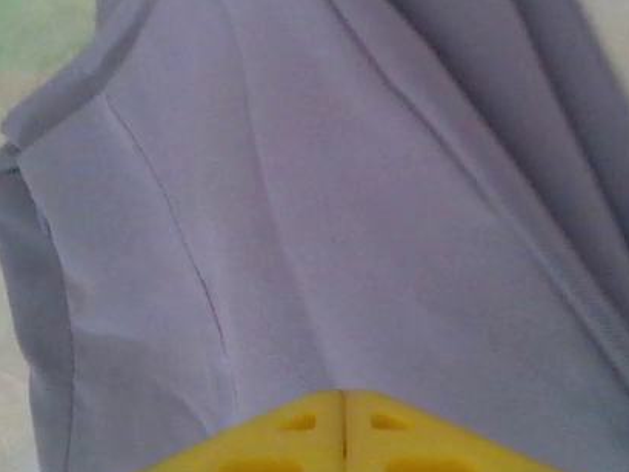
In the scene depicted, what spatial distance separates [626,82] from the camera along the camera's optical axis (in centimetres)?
11.2

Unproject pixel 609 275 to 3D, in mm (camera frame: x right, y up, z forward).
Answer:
(58, -8, 117)

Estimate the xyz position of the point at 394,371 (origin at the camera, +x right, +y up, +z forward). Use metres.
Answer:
(0.019, -0.031, 0.143)

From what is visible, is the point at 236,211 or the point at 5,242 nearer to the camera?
the point at 236,211

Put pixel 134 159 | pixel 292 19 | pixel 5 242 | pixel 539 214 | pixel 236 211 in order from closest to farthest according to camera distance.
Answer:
pixel 539 214 < pixel 292 19 < pixel 236 211 < pixel 134 159 < pixel 5 242

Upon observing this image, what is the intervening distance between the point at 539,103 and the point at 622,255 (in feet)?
0.112

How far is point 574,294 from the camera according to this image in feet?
0.377

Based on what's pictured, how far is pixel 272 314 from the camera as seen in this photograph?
16.4 cm

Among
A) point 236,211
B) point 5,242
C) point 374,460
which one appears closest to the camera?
point 374,460

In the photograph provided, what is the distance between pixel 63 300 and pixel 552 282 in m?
0.179

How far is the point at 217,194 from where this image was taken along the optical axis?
17.1 cm

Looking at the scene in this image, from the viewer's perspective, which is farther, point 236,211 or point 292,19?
point 236,211

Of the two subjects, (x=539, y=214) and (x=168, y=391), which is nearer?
(x=539, y=214)

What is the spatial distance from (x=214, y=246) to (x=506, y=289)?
0.280 feet

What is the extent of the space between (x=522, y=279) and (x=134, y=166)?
0.127 metres

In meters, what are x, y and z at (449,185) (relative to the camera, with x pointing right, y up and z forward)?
(0.029, 0.011, 0.126)

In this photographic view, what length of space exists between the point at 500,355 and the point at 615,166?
0.046 m

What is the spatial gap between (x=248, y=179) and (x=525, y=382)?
0.085 m

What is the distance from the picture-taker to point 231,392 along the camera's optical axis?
7.31 inches

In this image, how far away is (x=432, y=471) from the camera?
0.238 feet

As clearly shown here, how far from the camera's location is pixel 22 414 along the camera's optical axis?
33.2cm

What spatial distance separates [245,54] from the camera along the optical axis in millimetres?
150

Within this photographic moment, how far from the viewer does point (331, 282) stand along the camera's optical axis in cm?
14.8
